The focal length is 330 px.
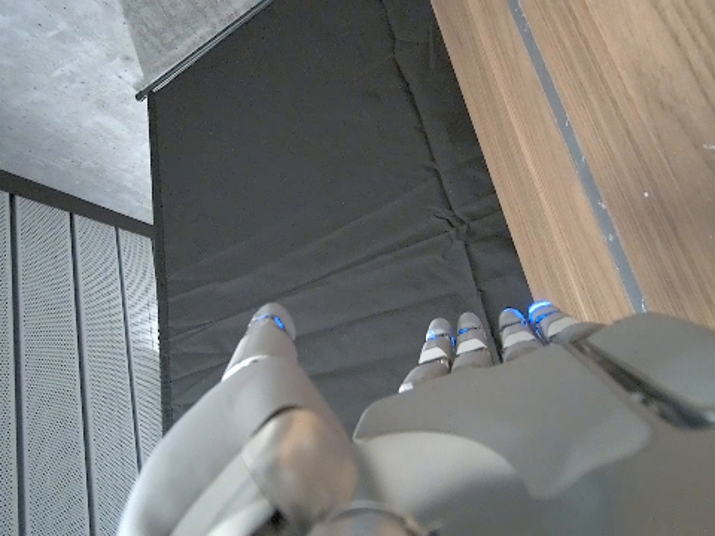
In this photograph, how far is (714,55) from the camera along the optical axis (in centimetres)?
12.6

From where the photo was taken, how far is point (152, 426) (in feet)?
5.026

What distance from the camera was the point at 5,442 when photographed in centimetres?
107.9

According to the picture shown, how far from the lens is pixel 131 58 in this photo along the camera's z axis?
3.448ft

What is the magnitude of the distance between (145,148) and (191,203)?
2.045 ft

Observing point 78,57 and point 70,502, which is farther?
point 70,502

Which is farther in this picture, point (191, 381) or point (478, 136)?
point (191, 381)

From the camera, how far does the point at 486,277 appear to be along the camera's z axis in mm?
594

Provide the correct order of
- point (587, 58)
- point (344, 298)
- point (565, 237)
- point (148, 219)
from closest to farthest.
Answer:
point (587, 58) < point (565, 237) < point (344, 298) < point (148, 219)

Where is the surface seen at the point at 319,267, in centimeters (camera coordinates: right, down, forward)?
(-8.2, 0.0, 74.6)

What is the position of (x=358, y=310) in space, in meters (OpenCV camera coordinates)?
(0.004, 0.085, 0.702)

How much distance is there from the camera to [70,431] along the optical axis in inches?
49.11

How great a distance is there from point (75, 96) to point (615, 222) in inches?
57.65

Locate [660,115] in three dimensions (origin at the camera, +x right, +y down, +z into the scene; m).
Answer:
(0.151, -0.070, 0.159)

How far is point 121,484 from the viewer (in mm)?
1339

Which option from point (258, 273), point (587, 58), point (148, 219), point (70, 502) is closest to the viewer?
point (587, 58)

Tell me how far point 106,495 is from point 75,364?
0.474 m

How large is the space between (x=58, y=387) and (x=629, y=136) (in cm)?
170.7

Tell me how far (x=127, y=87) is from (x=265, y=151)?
2.020 feet

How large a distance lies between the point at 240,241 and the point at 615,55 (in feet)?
2.614

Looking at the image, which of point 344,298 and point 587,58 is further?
point 344,298

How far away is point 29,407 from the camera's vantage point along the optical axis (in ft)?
3.809

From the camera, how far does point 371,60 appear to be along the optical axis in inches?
30.46
